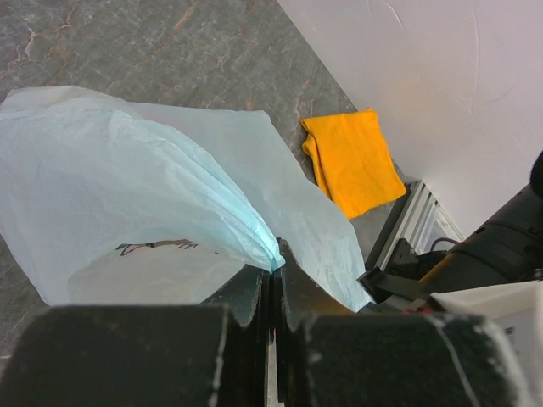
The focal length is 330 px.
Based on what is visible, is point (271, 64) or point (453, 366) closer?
point (453, 366)

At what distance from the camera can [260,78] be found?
61.9 centimetres

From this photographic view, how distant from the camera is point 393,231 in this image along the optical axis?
73.7cm

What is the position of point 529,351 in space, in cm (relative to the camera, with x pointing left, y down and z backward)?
(-7.2, 4.2, -9.3)

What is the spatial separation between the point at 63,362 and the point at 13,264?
0.395m

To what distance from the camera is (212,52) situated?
0.569 metres

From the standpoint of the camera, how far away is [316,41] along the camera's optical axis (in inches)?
29.35

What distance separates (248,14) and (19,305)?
607 millimetres

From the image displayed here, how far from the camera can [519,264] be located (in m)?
0.161

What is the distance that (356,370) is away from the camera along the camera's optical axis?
3.0 cm

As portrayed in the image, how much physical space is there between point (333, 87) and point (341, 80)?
0.123 ft

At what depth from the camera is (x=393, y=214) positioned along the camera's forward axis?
0.766 meters

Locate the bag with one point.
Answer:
(127, 195)

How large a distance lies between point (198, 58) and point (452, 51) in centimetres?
48.4

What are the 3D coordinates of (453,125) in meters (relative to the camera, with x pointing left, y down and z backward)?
(-0.390, -0.176, -0.727)

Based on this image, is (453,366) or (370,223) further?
(370,223)

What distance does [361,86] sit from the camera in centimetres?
78.0

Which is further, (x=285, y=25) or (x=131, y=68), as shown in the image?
(x=285, y=25)
